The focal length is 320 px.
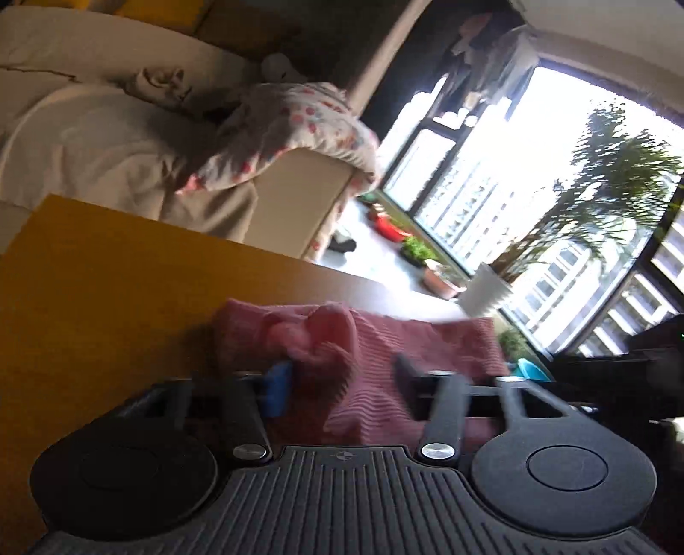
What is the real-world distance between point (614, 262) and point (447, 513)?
2.187m

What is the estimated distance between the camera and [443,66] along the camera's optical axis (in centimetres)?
200.6

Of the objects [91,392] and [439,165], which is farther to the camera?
[439,165]

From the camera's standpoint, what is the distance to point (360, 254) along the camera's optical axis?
6.759ft

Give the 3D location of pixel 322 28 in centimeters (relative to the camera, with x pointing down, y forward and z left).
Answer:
(-113.3, 109.0, 8.7)

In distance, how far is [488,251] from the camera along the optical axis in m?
2.332

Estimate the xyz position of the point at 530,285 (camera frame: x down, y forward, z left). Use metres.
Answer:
(0.034, 1.924, -1.305)

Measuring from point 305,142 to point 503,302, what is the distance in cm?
164.3

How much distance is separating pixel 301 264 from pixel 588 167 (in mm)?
2075

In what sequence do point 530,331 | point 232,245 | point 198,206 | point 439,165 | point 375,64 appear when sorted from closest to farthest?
point 232,245, point 198,206, point 375,64, point 530,331, point 439,165

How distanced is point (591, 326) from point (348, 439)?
2.110 m

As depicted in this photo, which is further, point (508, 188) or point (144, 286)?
point (508, 188)

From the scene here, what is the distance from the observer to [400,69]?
3.374ft

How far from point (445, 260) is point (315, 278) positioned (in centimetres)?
233.1

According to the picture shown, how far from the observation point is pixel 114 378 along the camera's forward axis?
0.129 m

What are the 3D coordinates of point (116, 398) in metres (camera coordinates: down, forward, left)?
(0.059, 0.121, 0.113)

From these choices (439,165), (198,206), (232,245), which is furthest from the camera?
(439,165)

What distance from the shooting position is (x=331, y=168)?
28.90 inches

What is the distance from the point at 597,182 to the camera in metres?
1.415

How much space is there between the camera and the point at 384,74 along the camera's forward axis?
1.012 metres

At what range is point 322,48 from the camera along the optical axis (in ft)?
3.507

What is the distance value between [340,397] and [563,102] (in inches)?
99.20

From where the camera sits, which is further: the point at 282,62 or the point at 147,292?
the point at 282,62
